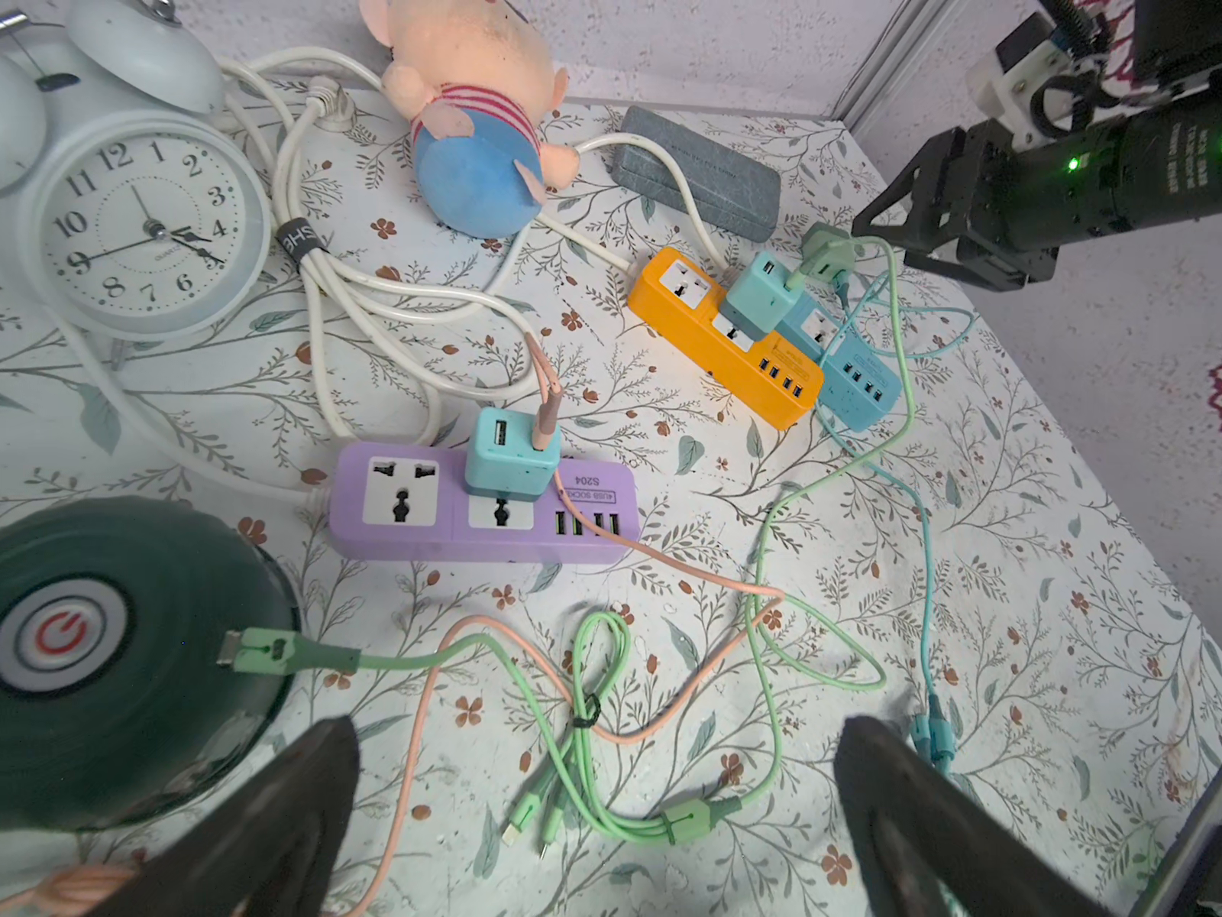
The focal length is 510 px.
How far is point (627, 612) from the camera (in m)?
0.295
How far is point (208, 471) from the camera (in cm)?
24.7
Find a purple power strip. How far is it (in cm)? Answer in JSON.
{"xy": [404, 510], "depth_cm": 24.8}
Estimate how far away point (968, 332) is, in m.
0.535
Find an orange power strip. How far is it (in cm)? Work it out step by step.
Position in the image: (761, 371)
Endpoints: (643, 270), (809, 409)
Apparent size = sqrt((809 - 643)^2 + (409 - 270)^2) = 217 px
Physical size ≈ 15.5 cm
Depth = focal length * physical size / apparent size = 510 * 15.5 / 217 = 36.4 cm
